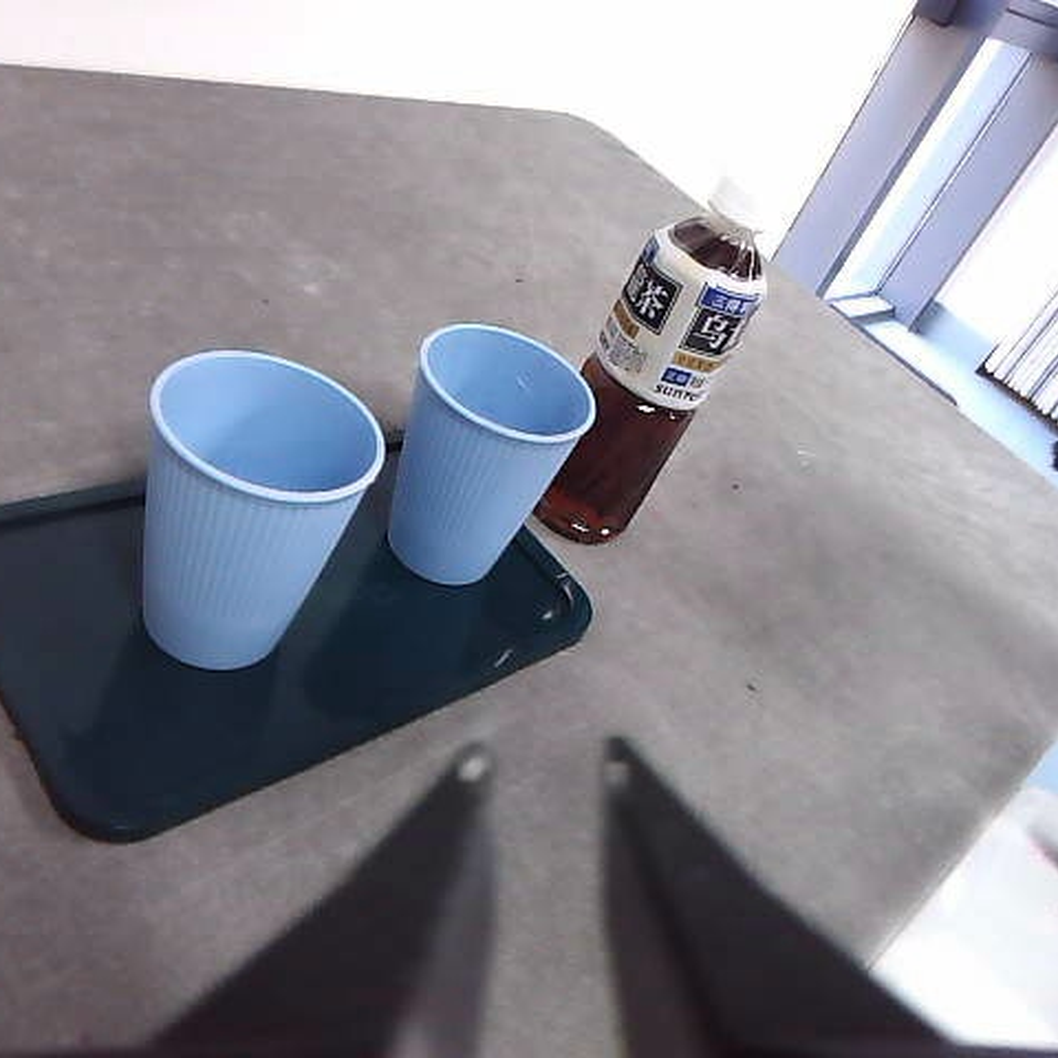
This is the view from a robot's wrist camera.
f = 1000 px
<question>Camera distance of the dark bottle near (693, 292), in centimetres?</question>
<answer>It's roughly 46.5 cm from the lens.</answer>
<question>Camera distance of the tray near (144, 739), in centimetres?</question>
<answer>It's roughly 37.5 cm from the lens.</answer>
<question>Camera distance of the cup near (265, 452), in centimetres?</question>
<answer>It's roughly 40.9 cm from the lens.</answer>
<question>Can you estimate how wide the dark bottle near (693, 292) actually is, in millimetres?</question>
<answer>Close to 61 mm.</answer>
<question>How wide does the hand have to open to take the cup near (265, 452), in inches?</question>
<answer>Best guess: 2.9 in.</answer>
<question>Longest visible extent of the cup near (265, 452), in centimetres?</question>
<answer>It comes to about 12.3 cm.</answer>
